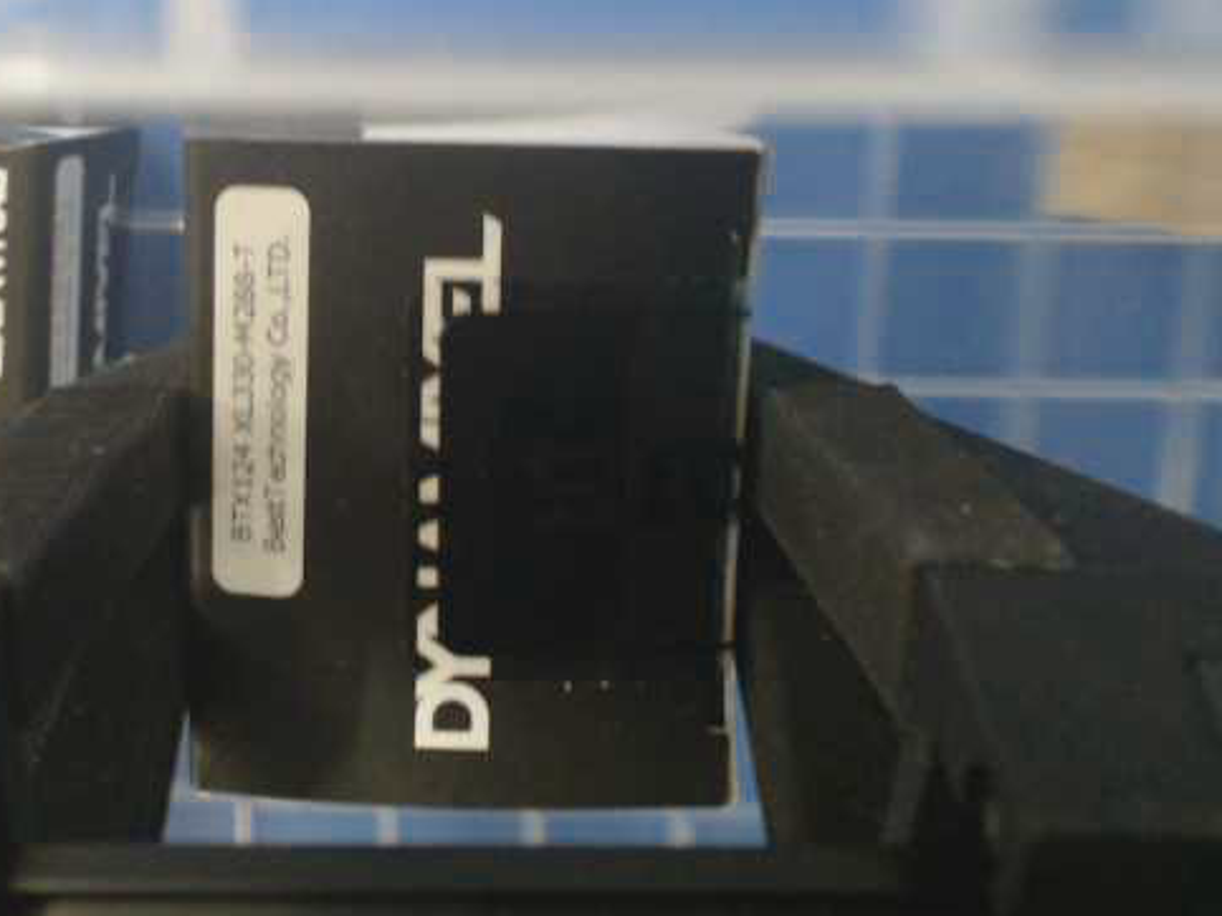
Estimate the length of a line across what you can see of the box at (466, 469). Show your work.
Physical size ≈ 4.5 cm
Edges: (198, 469), (740, 469)
Size in the image = 740 - 198 = 542 px
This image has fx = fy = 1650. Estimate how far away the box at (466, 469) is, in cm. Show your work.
Distance = focal length × physical size / size in the image = 1650 × 4.5 / 542 = 13.7 cm
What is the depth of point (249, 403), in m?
0.136
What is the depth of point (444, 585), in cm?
13.7
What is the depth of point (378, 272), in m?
0.132
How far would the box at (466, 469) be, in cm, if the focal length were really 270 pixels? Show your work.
Distance = focal length × physical size / size in the image = 270 × 4.5 / 542 = 2.2 cm
